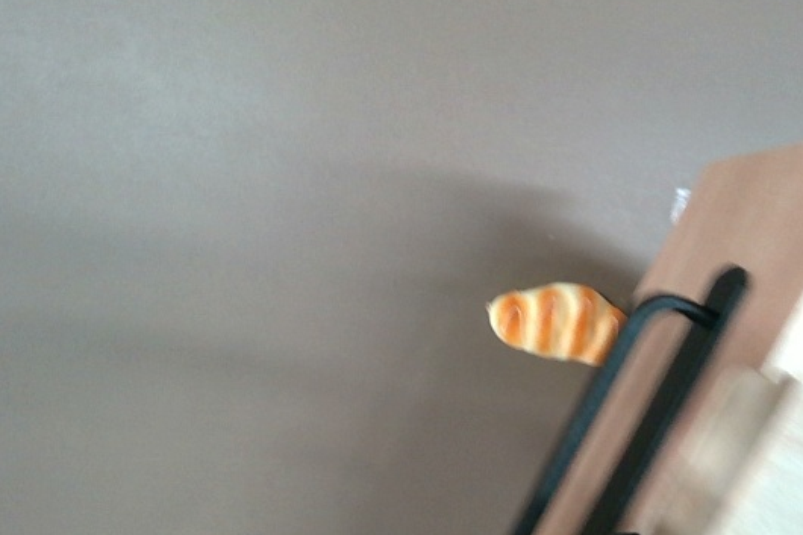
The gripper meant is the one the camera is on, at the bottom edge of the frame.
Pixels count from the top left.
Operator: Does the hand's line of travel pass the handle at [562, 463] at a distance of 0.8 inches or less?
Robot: No
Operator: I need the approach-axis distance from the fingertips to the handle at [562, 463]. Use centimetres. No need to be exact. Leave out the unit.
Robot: 8
